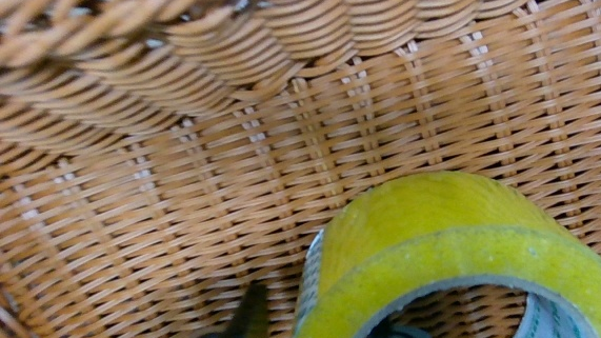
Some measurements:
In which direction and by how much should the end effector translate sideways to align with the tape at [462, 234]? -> Right 4.2 cm.
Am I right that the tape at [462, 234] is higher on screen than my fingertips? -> Yes.
